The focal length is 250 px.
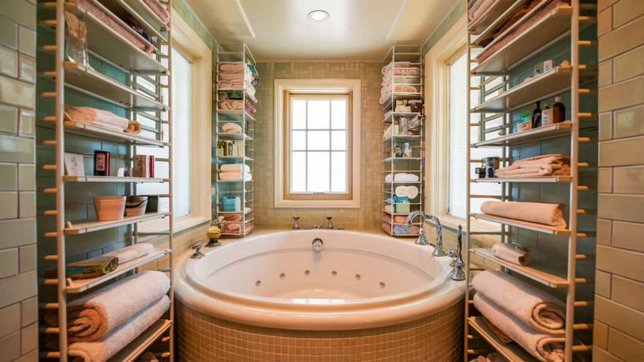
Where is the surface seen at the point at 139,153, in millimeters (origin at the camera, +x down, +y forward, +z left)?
(-160, 1446, 1069)

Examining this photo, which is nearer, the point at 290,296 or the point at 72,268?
the point at 72,268

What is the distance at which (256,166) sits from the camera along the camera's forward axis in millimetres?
2617

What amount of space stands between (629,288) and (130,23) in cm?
201

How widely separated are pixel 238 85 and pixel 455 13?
1.76 meters

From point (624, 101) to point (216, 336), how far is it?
5.56ft

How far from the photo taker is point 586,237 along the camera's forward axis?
87 centimetres

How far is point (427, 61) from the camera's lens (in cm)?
219

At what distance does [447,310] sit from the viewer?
119 centimetres

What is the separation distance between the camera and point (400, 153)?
224 centimetres

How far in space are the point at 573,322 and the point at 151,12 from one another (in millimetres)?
1949

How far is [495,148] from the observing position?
1.46 meters

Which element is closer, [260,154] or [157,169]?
[157,169]

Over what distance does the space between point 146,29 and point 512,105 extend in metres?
1.82

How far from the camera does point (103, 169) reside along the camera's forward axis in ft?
3.11

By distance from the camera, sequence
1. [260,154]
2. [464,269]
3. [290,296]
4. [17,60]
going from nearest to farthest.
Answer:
1. [17,60]
2. [464,269]
3. [290,296]
4. [260,154]

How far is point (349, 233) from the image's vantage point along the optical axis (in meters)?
2.33

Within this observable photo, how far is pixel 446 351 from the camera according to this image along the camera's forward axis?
117 centimetres

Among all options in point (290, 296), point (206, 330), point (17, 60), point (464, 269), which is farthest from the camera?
point (290, 296)

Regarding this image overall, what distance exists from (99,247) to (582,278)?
6.34 ft

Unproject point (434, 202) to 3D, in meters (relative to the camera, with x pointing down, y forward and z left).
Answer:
(0.18, 2.15, -0.98)

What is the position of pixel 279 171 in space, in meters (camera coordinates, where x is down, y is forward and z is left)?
(-0.10, 2.62, 0.45)

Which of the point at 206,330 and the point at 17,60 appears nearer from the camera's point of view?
the point at 17,60
